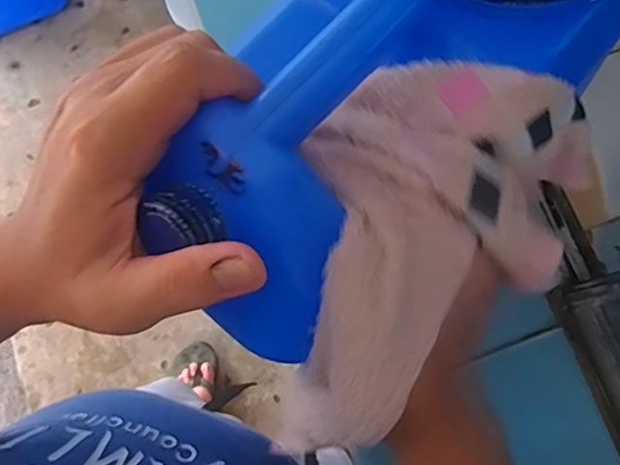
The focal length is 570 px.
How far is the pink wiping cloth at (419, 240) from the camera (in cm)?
28.8
